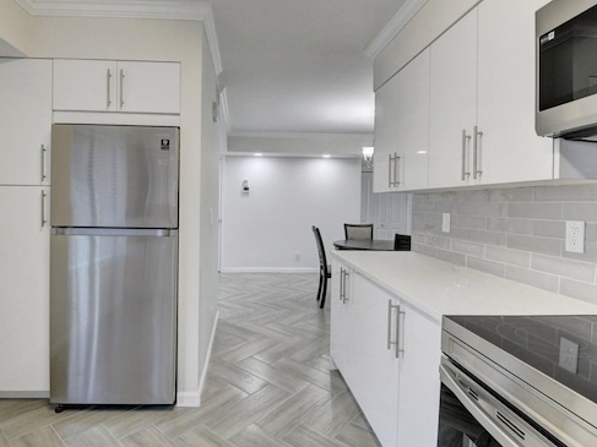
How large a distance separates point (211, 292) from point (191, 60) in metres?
1.91

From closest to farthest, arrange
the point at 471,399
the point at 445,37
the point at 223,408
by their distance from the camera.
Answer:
the point at 471,399 < the point at 445,37 < the point at 223,408

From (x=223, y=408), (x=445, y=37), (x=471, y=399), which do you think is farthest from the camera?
(x=223, y=408)

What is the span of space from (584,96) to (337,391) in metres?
2.17

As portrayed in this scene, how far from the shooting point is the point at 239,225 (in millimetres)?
6769

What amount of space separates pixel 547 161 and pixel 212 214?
2.42 metres

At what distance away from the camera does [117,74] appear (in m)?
2.11

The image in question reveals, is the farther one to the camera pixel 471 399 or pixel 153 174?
pixel 153 174

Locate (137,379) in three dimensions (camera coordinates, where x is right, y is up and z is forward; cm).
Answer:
(-96, -92, 218)

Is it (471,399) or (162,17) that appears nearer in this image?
(471,399)

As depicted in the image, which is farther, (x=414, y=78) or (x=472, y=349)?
(x=414, y=78)

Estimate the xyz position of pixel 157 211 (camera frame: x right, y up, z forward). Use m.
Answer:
(-0.83, 0.07, 2.12)

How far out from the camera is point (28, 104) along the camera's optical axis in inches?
80.6

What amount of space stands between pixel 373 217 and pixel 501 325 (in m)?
6.45

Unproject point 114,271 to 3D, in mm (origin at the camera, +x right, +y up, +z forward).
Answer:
(-1079, -279, 2108)

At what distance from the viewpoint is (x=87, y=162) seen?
204 centimetres

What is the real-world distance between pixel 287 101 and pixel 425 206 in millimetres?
2266

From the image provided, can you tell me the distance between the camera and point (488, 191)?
207cm

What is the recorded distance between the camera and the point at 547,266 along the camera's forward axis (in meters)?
1.70

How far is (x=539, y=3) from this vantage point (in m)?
1.32

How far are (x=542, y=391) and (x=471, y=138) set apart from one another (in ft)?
3.62

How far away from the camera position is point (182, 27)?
217 centimetres

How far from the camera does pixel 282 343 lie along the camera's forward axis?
3.42 metres
